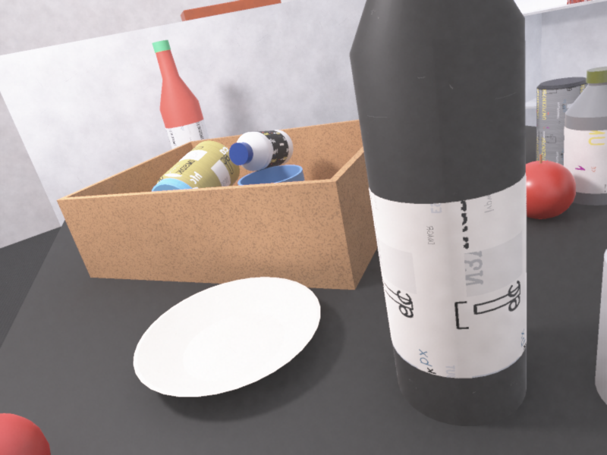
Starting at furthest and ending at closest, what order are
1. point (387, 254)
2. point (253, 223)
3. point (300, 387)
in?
point (253, 223) > point (300, 387) > point (387, 254)

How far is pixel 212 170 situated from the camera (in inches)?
25.01

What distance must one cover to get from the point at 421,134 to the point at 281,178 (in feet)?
1.365

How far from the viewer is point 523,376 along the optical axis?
282mm

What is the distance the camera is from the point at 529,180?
0.489 metres

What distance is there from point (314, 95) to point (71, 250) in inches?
25.37

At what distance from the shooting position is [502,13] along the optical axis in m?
0.194

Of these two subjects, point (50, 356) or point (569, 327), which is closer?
point (569, 327)

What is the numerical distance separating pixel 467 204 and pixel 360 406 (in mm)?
172

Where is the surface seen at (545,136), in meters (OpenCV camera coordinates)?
(0.359, -0.134, 0.643)

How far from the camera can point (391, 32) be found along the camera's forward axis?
20.1 centimetres

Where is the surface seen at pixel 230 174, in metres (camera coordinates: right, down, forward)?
(-0.113, -0.081, 0.669)

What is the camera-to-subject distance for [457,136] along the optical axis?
0.677 feet

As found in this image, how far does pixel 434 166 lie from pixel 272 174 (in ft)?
1.369

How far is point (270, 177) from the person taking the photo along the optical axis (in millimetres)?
616

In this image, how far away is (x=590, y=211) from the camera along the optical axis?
1.666 ft

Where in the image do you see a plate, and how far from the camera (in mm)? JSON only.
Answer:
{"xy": [227, 337], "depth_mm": 415}

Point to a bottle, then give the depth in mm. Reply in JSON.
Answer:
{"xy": [262, 149], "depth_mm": 586}
